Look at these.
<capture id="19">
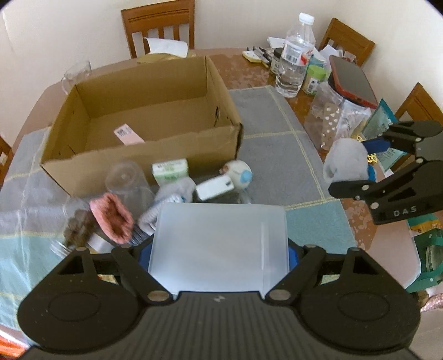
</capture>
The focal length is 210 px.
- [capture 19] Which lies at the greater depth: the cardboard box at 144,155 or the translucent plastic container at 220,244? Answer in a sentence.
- The cardboard box, it's more distant.
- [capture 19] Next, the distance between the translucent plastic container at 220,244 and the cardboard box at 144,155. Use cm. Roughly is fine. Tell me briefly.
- About 18 cm, straight-line.
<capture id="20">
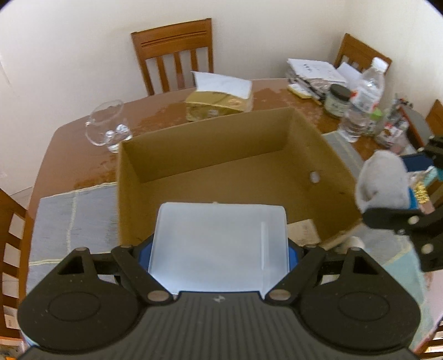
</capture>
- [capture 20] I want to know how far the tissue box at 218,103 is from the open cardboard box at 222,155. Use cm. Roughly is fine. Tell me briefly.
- About 13 cm.
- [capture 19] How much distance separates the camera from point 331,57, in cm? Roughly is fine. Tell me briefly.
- Roughly 30 cm from the viewpoint.
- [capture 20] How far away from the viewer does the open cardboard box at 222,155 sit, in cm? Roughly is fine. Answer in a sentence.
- The open cardboard box at 222,155 sits about 36 cm away.
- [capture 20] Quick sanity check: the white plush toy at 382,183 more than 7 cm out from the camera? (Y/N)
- Y
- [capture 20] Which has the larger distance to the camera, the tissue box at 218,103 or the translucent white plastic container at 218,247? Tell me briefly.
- Looks like the tissue box.
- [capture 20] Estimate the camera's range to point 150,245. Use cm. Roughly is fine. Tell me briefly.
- Maybe 12 cm.
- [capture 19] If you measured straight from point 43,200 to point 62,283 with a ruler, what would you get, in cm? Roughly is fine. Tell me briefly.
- Around 37 cm.
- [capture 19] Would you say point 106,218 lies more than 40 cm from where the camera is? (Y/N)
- N
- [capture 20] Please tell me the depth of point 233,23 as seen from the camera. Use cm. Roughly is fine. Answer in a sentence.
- I'd say 81 cm.
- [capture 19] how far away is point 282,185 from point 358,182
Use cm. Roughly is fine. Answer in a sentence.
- They're about 17 cm apart.
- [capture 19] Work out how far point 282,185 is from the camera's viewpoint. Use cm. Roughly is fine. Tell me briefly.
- 33 cm, roughly.
